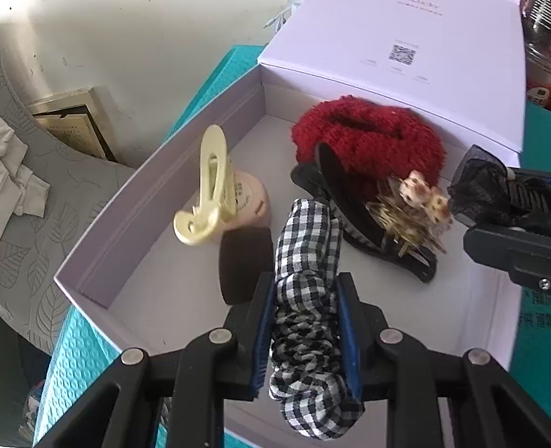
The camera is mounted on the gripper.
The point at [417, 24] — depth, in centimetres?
21.9 centimetres
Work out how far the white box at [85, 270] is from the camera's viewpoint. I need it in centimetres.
16.9 centimetres
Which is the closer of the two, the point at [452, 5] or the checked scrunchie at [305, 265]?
the checked scrunchie at [305, 265]
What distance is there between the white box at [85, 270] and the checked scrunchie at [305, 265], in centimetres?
15.4 centimetres
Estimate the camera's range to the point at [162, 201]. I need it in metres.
0.218 metres
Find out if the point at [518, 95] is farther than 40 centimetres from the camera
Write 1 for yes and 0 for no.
0
